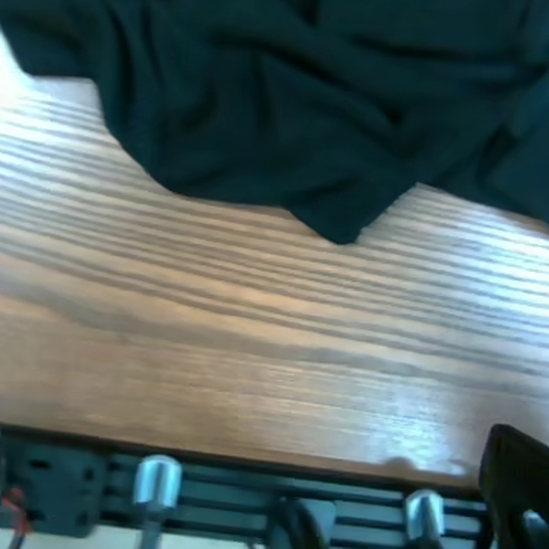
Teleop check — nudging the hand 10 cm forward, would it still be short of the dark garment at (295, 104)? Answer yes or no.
yes

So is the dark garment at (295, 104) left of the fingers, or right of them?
It's right for the dark garment at (295, 104).

